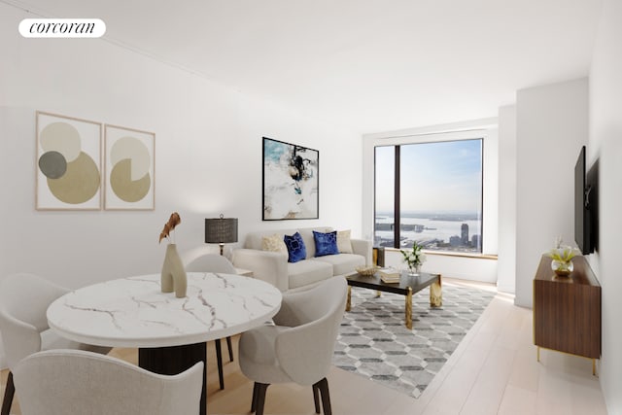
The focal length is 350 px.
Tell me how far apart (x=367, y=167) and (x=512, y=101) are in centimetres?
282

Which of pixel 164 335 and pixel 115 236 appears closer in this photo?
pixel 164 335

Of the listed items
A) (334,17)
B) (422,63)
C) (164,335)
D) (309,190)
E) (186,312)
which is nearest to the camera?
(164,335)

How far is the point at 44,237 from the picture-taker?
273cm

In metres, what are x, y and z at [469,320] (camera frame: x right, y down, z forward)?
(1.71, 1.21, 3.72)

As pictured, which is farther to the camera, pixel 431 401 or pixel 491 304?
pixel 491 304

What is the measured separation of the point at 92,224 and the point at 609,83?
4000 mm

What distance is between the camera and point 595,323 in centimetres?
249

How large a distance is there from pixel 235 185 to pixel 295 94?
4.71ft

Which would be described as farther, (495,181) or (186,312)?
(495,181)

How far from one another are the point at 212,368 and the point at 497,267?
446 cm

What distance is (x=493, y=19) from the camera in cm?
274

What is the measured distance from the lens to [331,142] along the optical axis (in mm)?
6168

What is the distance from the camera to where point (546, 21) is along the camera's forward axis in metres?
2.79

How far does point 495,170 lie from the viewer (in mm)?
5824

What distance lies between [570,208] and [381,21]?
3.13 meters

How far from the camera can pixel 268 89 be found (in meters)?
4.38

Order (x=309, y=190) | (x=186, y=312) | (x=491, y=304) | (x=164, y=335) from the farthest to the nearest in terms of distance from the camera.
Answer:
(x=309, y=190)
(x=491, y=304)
(x=186, y=312)
(x=164, y=335)

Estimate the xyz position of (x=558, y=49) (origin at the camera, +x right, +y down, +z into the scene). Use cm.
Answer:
(232, -149, 326)

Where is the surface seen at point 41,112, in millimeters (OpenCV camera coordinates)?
(-2095, -740, 2695)

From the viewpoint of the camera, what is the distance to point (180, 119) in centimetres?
373

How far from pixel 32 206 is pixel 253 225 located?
240cm

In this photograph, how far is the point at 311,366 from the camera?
1.62 metres
